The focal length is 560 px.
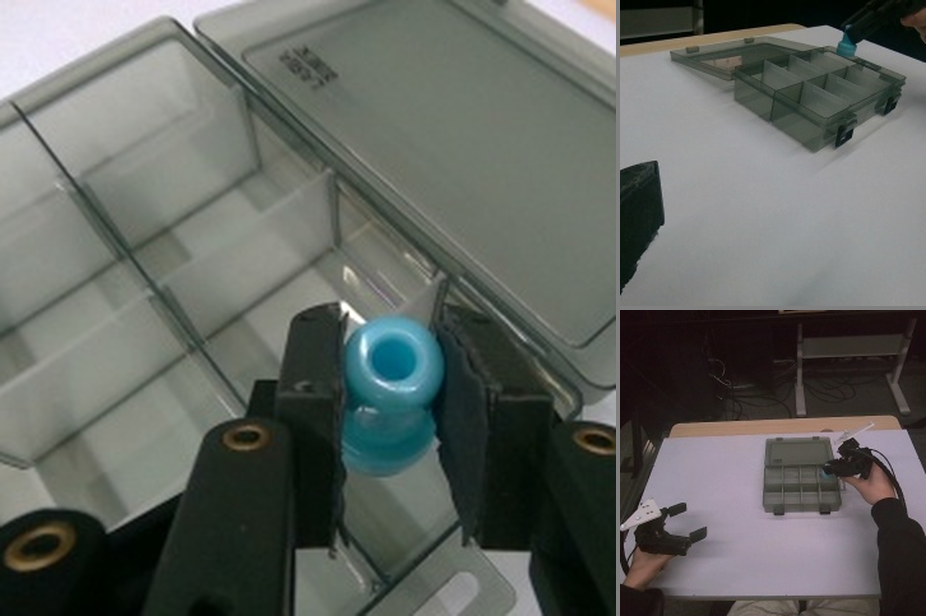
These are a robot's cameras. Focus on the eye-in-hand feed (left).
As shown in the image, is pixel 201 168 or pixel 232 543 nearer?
pixel 232 543

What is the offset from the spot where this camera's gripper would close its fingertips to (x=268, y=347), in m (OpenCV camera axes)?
(-0.027, 0.007, 0.076)

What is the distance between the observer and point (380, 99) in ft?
0.751

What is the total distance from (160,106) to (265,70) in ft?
0.147

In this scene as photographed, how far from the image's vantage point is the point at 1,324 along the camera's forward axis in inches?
7.67

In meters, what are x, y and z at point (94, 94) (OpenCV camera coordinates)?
(-0.078, -0.078, 0.207)

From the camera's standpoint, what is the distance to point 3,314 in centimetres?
19.2

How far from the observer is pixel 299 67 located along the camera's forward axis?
22.7cm

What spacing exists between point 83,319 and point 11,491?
5.9cm

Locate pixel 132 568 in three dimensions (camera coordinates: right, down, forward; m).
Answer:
(-0.019, 0.029, 0.062)

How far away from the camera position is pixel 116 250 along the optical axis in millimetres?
201

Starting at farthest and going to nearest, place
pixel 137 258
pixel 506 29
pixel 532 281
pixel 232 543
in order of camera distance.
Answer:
pixel 506 29
pixel 137 258
pixel 532 281
pixel 232 543

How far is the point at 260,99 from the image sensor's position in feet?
0.611

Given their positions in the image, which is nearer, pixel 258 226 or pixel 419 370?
pixel 419 370

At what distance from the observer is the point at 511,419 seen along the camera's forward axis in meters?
0.068

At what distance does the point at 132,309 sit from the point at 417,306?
0.254 ft

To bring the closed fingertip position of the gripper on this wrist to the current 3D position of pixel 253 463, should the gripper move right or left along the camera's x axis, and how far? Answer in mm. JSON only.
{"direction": "left", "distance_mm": 20}

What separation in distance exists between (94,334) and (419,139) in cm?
14.2

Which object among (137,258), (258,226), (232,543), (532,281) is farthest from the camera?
(137,258)

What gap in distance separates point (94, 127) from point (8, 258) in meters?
0.067

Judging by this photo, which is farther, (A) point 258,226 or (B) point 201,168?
(B) point 201,168

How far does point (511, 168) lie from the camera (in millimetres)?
210

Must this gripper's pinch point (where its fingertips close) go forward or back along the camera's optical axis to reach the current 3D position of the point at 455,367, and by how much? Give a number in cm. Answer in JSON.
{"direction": "back", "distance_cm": 3.1}

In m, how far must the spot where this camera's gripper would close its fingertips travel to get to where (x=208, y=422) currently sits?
0.086

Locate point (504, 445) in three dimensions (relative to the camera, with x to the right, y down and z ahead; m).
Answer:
(0.025, 0.017, 0.068)

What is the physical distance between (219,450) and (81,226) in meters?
0.144

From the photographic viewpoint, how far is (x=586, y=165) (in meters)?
0.207
